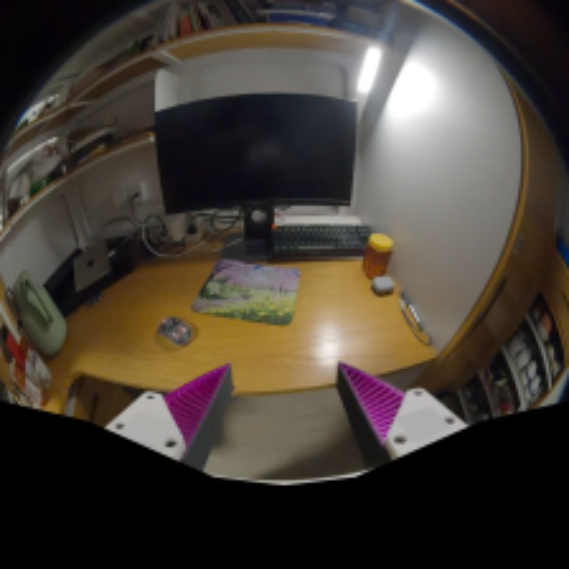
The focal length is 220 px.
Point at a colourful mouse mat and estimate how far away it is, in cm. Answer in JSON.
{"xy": [250, 293], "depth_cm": 59.3}
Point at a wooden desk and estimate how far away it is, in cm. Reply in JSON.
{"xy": [306, 349], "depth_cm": 47.0}
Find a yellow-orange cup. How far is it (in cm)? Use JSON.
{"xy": [379, 252], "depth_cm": 60.1}
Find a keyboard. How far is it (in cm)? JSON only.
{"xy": [318, 242], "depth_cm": 70.2}
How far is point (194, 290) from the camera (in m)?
0.60
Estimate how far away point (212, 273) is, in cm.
65.3
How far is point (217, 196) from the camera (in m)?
0.57
